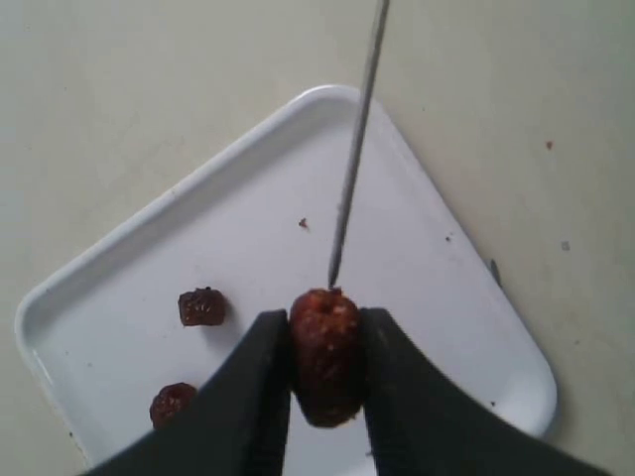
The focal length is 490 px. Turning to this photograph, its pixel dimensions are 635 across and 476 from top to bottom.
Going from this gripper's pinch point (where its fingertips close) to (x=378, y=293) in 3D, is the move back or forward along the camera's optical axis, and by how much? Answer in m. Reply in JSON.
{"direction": "forward", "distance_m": 0.127}

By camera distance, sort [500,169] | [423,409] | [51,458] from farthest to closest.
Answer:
[51,458], [500,169], [423,409]

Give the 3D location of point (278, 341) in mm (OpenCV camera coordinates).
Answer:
(-8, 27, 103)

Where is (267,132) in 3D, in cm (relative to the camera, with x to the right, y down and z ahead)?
(-2.5, -4.2, 24.9)

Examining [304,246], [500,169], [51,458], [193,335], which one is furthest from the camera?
[51,458]

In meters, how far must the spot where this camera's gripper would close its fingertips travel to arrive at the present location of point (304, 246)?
0.14

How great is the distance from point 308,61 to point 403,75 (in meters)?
0.05

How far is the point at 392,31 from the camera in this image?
0.765ft

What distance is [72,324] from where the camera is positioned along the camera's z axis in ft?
0.98

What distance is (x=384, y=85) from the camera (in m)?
0.24

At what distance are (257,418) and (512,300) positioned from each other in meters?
0.18

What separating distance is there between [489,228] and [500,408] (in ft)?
0.28

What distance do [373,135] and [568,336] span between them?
13.0 cm

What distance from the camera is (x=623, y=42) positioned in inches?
8.22

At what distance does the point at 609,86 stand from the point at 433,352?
144 mm

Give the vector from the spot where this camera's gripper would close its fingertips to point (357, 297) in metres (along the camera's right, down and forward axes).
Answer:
(0.020, 0.010, 0.130)

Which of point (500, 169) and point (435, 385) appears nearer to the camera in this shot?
point (435, 385)

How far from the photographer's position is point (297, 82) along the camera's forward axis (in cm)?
24.8

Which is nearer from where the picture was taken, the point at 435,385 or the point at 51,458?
the point at 435,385

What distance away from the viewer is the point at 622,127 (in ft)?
0.70

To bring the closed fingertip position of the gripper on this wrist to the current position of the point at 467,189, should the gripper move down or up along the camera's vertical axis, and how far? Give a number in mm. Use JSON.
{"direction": "up", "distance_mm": 44}

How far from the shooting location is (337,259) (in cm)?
24.9

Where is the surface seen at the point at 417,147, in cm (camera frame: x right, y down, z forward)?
(4.9, -3.3, 23.6)

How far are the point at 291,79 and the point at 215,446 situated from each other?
0.21 metres

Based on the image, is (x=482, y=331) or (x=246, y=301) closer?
(x=482, y=331)

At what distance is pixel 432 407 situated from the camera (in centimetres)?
7.4

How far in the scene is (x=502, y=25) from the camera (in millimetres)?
220
